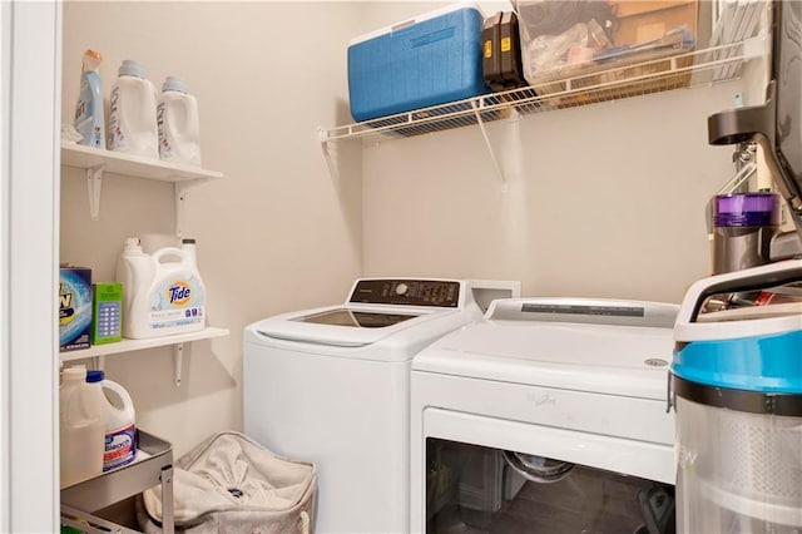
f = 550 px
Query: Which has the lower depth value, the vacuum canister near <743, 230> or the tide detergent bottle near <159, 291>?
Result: The vacuum canister
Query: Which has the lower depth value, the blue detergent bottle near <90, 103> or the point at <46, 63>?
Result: The point at <46, 63>
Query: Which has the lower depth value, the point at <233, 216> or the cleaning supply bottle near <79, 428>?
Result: The cleaning supply bottle near <79, 428>
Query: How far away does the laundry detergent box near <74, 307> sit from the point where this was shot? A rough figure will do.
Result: 1.4 meters
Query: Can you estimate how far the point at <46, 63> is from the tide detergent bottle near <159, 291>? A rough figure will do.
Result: 0.9 meters
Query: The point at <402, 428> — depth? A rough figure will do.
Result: 1.6 meters
